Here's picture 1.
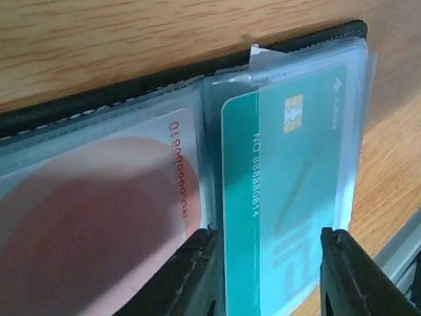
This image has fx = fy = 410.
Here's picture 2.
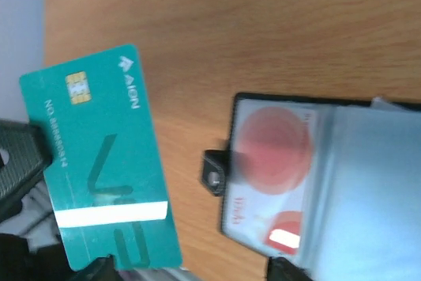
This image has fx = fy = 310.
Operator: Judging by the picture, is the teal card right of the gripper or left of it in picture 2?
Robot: left
